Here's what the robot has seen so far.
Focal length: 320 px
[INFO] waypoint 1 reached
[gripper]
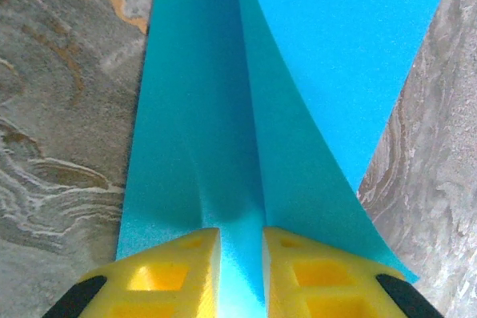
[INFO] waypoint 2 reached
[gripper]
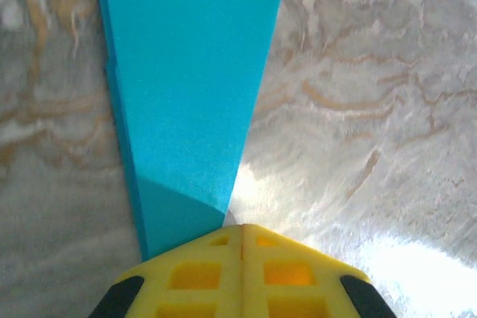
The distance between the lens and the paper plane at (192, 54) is 3 inches.
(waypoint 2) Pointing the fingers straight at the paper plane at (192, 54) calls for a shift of 0 inches left and 2 inches up.
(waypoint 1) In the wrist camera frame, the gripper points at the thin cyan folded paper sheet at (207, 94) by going up.
